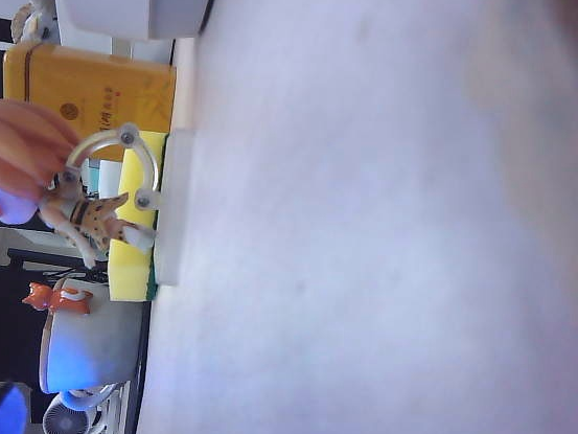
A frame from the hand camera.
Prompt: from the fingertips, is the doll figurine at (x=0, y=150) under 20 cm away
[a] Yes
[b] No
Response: [a] Yes

